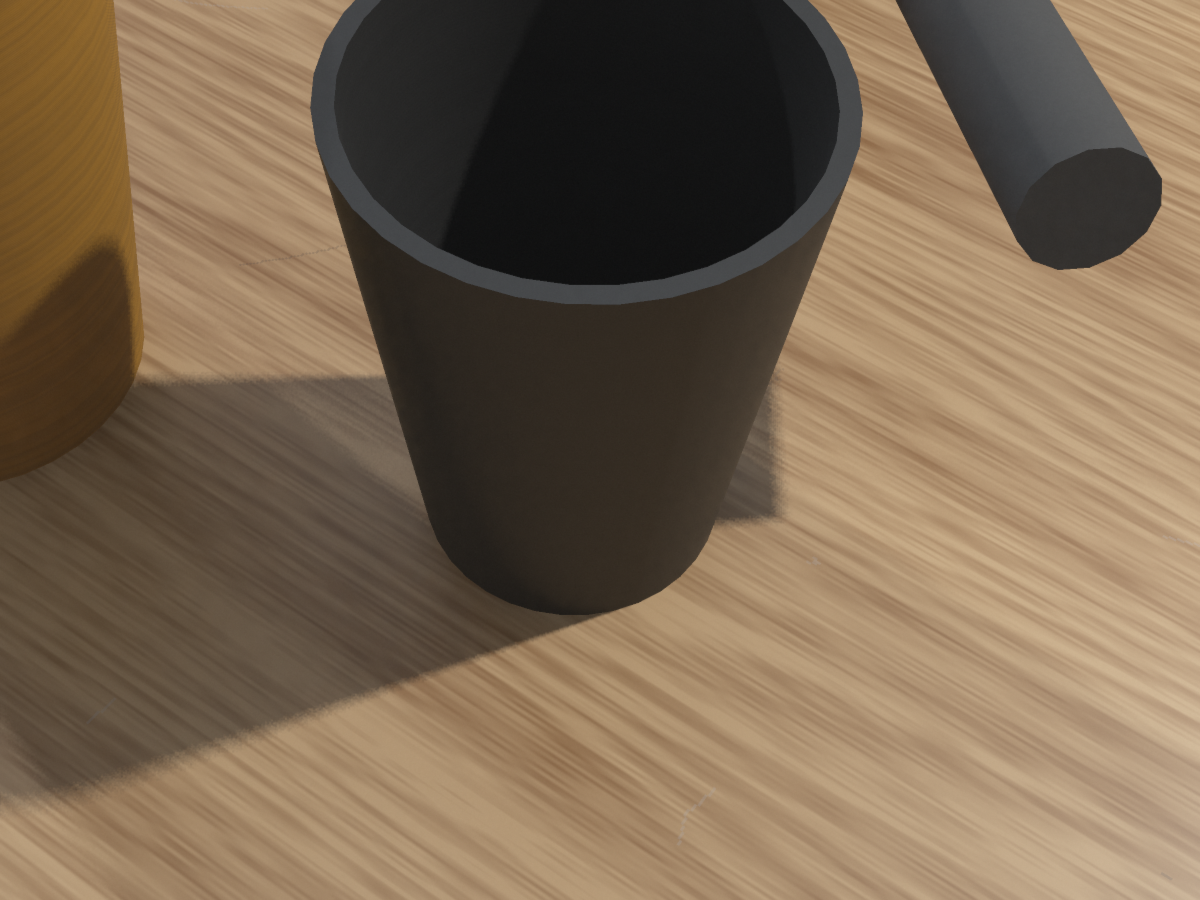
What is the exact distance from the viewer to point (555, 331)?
0.217 m

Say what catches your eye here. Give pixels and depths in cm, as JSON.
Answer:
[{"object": "cup", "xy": [581, 184], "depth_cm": 28.4}]

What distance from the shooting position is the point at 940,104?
0.364 meters

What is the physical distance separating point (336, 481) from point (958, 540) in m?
0.106

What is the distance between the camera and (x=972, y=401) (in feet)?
1.051

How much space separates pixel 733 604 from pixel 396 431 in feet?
0.219

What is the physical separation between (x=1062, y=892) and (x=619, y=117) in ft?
0.442

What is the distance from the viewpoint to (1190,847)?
0.893ft

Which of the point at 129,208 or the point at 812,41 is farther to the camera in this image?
the point at 129,208

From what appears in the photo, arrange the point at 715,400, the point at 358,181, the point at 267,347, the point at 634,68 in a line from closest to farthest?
1. the point at 358,181
2. the point at 715,400
3. the point at 634,68
4. the point at 267,347

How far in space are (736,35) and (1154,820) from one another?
5.30 inches

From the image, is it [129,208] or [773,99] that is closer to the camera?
[773,99]

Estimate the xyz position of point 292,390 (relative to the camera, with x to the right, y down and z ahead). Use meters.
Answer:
(-0.054, -0.011, 0.316)

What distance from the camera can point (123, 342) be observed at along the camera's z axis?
0.304 metres

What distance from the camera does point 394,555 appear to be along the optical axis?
0.297m

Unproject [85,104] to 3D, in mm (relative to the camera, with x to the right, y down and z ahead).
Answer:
(-73, -49, 254)

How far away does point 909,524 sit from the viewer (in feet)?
0.999

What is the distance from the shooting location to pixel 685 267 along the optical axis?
0.947ft
